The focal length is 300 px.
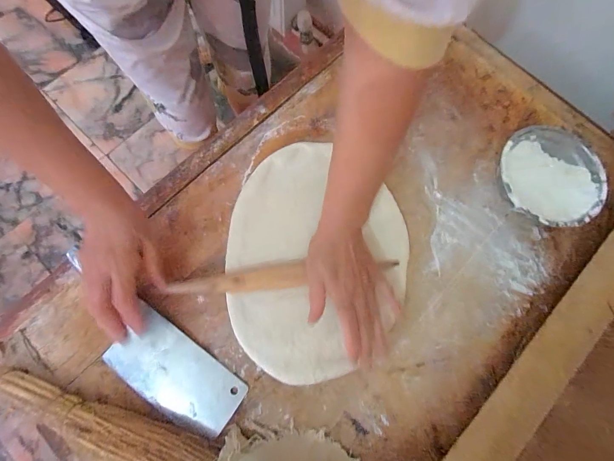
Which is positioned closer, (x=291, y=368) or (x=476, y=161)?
(x=291, y=368)

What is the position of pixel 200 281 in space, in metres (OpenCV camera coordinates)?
(-0.134, 0.065, 0.375)

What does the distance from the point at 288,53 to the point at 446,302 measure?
1.191 m

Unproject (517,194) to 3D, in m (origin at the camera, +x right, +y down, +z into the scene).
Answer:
(0.287, -0.049, 0.404)

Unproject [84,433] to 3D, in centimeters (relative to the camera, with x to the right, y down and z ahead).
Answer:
(-24.7, 22.6, 33.1)

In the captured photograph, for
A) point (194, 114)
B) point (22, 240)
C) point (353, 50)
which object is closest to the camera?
point (353, 50)

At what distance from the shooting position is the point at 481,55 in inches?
19.87

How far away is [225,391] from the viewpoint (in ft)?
1.248

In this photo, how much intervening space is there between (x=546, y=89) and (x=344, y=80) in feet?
1.510

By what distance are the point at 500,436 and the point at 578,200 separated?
32.5 centimetres

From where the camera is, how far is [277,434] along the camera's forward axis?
0.366m

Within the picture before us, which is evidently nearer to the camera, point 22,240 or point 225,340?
point 225,340

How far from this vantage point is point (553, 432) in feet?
0.934

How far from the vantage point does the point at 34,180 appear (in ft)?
3.544

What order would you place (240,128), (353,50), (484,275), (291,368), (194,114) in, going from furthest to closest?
(194,114), (240,128), (484,275), (291,368), (353,50)

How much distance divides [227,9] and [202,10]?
59 millimetres

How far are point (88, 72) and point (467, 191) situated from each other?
1467mm

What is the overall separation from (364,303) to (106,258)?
0.299 meters

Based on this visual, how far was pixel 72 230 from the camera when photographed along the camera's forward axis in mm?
1058

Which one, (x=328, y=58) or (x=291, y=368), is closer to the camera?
(x=291, y=368)

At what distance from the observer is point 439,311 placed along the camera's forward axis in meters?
0.411

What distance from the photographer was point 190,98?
59.7 centimetres

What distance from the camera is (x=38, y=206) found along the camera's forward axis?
1.071 meters
